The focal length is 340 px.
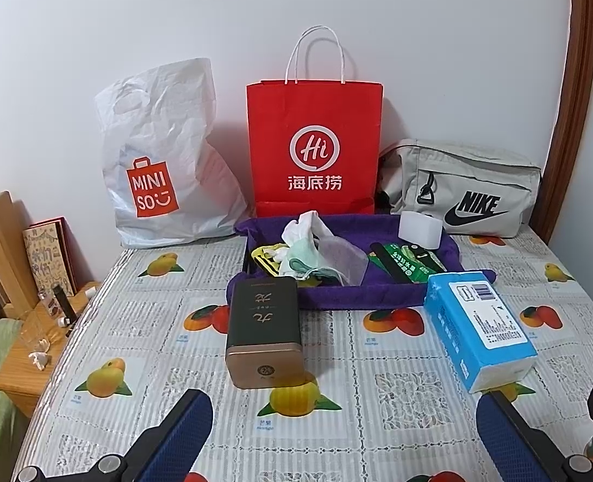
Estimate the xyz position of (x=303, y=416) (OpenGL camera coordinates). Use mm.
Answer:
(3, -178, -308)

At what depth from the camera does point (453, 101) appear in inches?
24.76

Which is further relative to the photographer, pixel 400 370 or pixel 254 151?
pixel 254 151

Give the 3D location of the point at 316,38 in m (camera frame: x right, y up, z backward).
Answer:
(0.023, 0.407, -0.576)

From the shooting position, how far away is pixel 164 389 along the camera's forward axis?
339 mm

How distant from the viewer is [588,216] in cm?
57.0

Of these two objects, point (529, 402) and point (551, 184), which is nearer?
point (529, 402)

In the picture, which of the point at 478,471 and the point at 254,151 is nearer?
the point at 478,471

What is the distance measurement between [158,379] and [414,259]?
0.41 metres

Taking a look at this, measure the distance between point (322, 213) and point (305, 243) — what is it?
0.16 meters

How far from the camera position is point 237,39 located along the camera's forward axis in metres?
0.57

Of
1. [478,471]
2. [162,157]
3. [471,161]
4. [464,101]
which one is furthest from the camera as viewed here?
[464,101]

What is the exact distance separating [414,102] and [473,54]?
0.600 ft

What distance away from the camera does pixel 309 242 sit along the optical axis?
1.583 feet

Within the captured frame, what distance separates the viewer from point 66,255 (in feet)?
2.48

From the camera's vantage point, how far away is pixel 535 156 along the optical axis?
67.4 centimetres

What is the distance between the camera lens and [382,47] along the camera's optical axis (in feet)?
1.91

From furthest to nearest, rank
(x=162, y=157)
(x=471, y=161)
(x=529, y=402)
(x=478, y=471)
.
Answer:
(x=471, y=161) > (x=162, y=157) > (x=529, y=402) > (x=478, y=471)

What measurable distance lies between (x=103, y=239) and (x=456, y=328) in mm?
836

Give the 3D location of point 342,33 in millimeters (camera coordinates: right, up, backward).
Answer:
(72, 418, -570)

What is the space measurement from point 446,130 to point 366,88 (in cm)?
26.2

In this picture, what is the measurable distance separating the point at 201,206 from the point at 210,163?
0.242ft

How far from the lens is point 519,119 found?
2.076 ft
